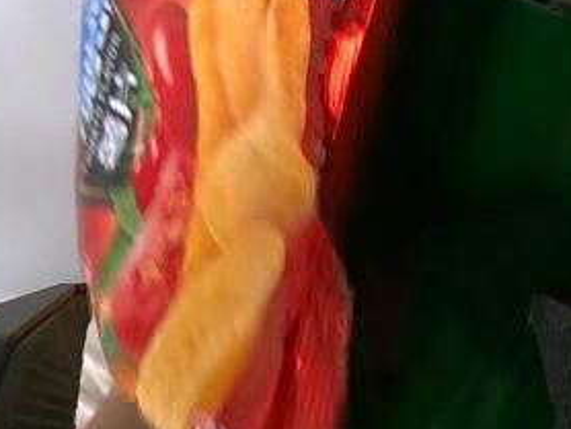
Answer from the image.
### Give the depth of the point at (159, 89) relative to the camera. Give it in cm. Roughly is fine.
16 centimetres.

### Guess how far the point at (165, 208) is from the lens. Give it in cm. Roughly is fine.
15 centimetres.

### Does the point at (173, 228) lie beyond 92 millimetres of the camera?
Yes.

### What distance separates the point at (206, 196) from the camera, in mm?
131 millimetres.

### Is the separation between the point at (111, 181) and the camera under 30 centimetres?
Yes.

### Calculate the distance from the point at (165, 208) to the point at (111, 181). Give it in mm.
38 millimetres.

